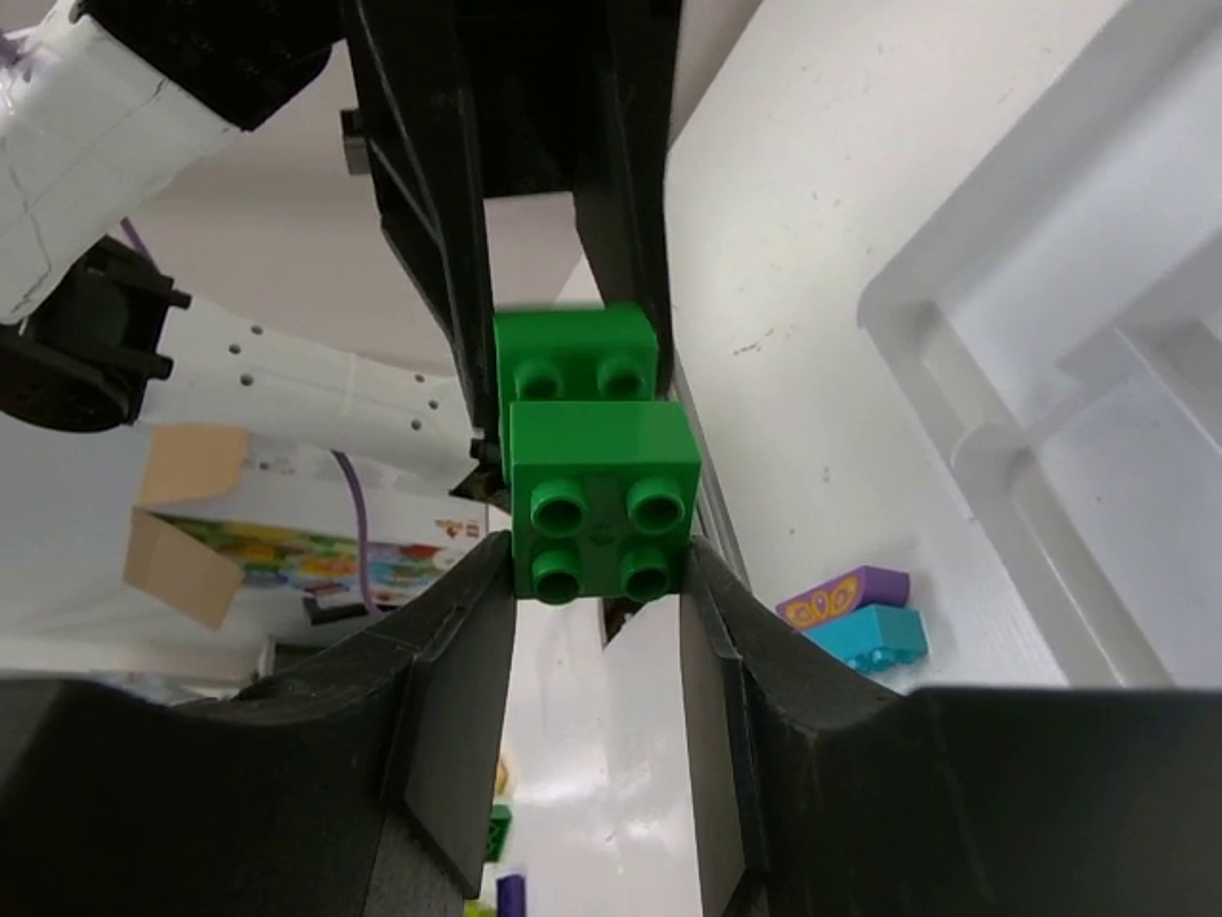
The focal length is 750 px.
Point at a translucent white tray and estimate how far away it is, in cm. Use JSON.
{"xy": [1045, 323], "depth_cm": 32.8}
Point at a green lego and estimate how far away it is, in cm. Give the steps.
Position in the image: (604, 476)
Endpoints: (604, 402), (604, 597)
Apparent size = 597 - 402 = 195 px
Real size ≈ 3.5 cm
Depth = focal length · real size / apparent size = 750 · 3.5 / 195 = 13.5 cm
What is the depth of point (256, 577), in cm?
85.0
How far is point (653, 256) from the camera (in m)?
0.162
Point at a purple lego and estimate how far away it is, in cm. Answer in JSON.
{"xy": [871, 583], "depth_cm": 35.1}
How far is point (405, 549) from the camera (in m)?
0.830
